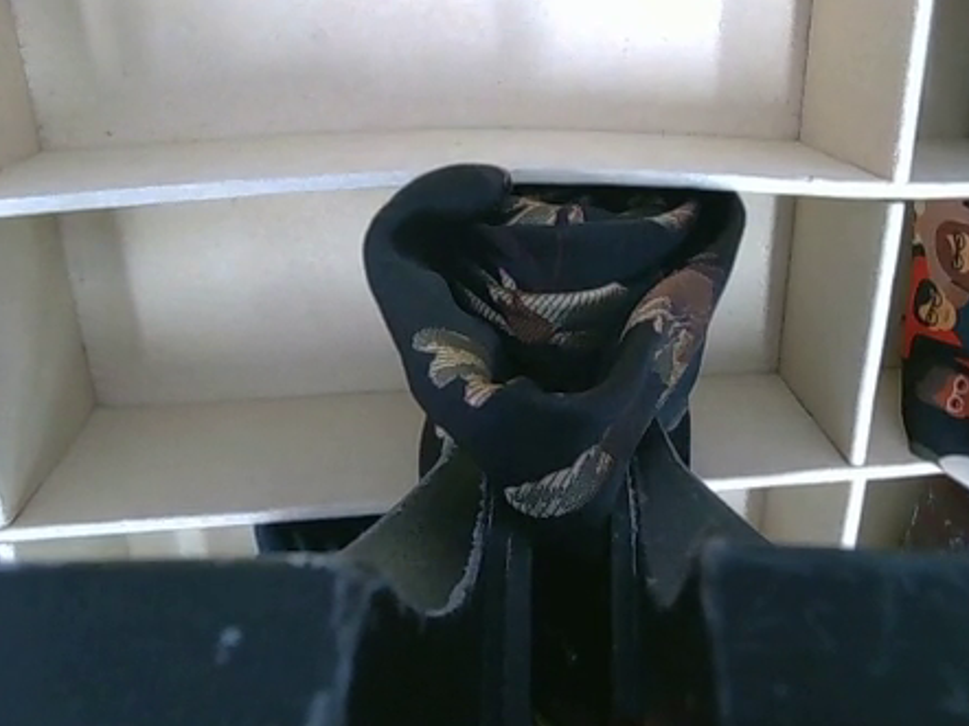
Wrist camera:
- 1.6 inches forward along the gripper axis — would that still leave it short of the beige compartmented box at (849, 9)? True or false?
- True.
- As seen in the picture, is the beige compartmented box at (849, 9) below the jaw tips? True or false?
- False.
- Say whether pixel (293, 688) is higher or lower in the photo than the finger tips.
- Lower.
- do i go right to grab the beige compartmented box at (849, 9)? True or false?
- True.
